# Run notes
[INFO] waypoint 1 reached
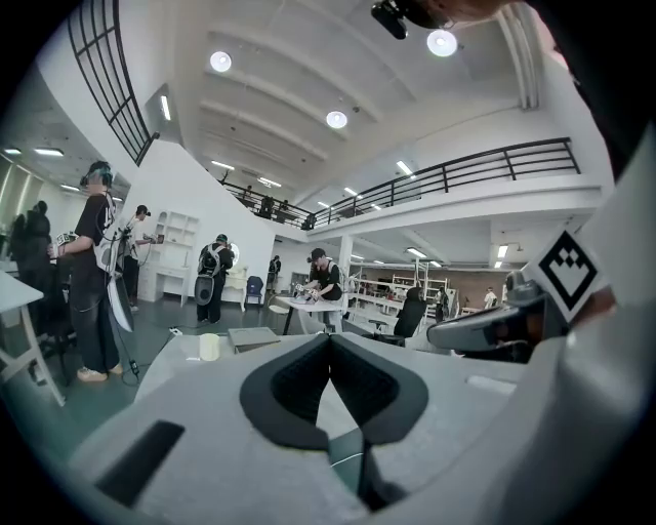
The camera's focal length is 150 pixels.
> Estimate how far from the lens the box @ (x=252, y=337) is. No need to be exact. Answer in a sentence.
Looking through the camera, the box @ (x=252, y=337) is about 0.7 m away.
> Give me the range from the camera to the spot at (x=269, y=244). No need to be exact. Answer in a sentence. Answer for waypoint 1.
The spot at (x=269, y=244) lies at roughly 4.1 m from the camera.
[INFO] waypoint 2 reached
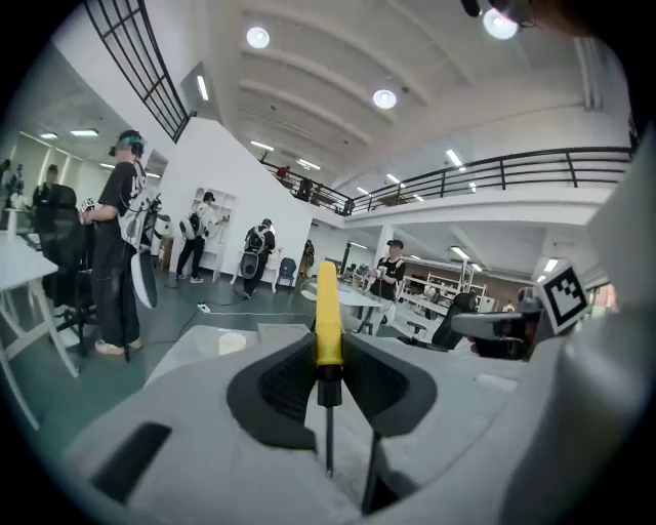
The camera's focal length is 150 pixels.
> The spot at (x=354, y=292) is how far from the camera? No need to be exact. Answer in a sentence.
The depth of the spot at (x=354, y=292) is 2.2 m.
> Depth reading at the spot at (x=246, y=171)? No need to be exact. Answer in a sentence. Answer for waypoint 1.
The image puts the spot at (x=246, y=171) at a depth of 6.8 m.
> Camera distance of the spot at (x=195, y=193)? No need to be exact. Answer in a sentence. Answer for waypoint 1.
The z-distance from the camera to the spot at (x=195, y=193) is 2.7 m.
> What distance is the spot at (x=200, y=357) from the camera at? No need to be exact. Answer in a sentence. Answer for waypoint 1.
The spot at (x=200, y=357) sits 0.5 m from the camera.
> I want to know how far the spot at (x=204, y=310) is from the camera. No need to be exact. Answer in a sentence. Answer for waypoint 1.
The distance from the camera to the spot at (x=204, y=310) comes out to 2.2 m.
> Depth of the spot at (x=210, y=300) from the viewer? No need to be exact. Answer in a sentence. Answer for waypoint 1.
The distance from the camera to the spot at (x=210, y=300) is 2.2 m.
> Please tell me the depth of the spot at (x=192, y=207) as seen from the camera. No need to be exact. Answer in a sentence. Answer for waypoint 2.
Looking through the camera, the spot at (x=192, y=207) is about 2.7 m away.
